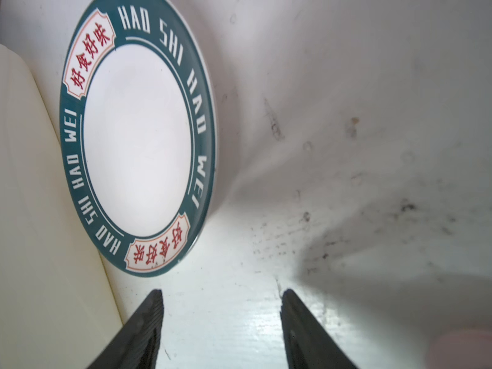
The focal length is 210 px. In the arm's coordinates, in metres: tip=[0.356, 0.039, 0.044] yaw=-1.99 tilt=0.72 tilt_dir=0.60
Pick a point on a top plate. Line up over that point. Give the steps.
Top plate: pixel (138, 129)
Going straight down, the gripper lands at: (251, 270)
Error right in the picture ≈ -0.090 m
Error up in the picture ≈ 0.078 m
Picture right, in the arm's axes = (cos(yaw), sin(yaw)) = (cos(-1.99), sin(-1.99)) = (-0.407, -0.913)
Picture up, in the arm's axes = (-sin(yaw), cos(yaw)) = (0.913, -0.407)
Move = error right · picture right + error up · picture up = -0.090 · (-0.407, -0.913) + 0.078 · (0.913, -0.407) = (0.108, 0.050) m
New position = tip + move = (0.356, 0.039) + (0.108, 0.050) = (0.464, 0.089) m
Length of the move = √(0.108² + 0.050²) = 0.119 m
Lined up before the move (within 0.02 m)? 0.119 ≥ 0.02, so no
